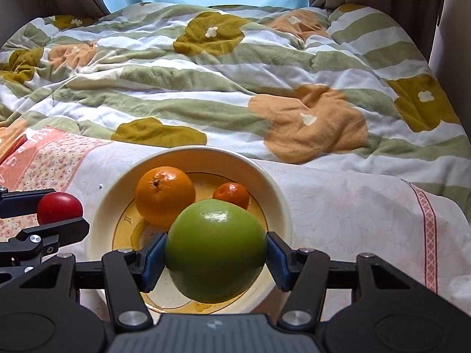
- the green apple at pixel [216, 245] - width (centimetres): 5
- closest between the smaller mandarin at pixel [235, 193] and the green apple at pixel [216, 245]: green apple
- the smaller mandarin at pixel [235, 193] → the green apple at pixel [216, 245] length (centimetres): 16
